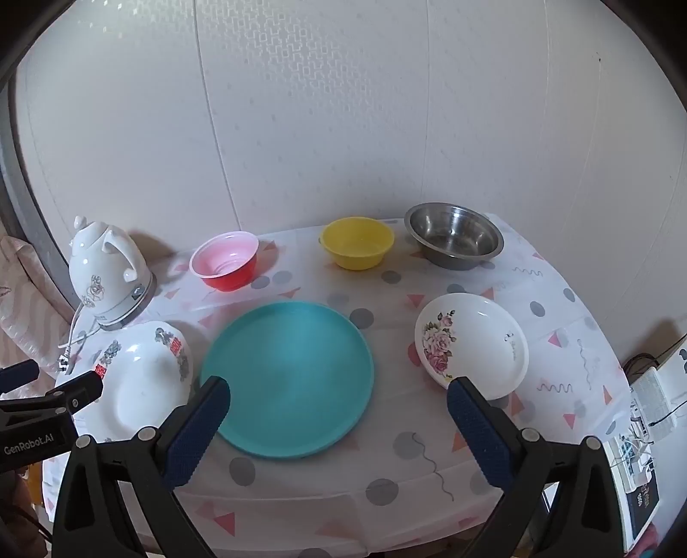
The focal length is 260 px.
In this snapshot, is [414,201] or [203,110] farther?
[414,201]

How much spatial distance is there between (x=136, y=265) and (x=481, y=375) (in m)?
0.493

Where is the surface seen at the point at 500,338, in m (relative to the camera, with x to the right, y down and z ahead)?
(0.219, 0.053, 0.303)

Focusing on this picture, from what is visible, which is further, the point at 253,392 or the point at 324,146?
the point at 324,146

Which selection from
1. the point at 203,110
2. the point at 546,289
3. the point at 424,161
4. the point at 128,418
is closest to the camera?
the point at 128,418

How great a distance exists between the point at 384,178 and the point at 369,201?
0.059 meters

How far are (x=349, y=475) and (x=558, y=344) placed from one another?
1.091ft

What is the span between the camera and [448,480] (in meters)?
0.199

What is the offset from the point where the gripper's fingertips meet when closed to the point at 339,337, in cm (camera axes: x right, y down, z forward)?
(0.2, 1.2, 19.5)

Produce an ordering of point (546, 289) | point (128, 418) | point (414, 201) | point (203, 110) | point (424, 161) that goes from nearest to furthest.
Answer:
point (128, 418) < point (203, 110) < point (546, 289) < point (424, 161) < point (414, 201)

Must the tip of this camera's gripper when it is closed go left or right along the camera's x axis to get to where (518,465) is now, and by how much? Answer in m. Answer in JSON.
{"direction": "right", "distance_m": 0.050}

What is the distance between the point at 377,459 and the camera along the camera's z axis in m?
0.225

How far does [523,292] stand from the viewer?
351 millimetres

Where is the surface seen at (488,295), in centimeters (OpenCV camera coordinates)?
(23.2, -0.4, 35.7)

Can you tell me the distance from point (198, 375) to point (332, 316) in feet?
0.630

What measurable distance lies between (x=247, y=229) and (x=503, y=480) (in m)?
0.526

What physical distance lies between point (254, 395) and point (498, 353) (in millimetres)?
304

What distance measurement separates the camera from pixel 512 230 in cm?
47.7

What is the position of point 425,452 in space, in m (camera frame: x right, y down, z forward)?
(0.089, 0.155, 0.224)

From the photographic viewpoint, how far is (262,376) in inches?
11.45

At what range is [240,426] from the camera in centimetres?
24.4

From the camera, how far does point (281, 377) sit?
11.40 inches

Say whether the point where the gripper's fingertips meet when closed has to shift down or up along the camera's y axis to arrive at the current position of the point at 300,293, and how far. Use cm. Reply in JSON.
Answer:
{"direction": "up", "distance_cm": 4.3}

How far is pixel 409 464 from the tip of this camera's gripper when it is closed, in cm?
17.2

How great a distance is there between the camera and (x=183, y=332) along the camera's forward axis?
0.336 m

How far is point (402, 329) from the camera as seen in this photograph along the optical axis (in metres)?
0.332

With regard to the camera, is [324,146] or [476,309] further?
[324,146]
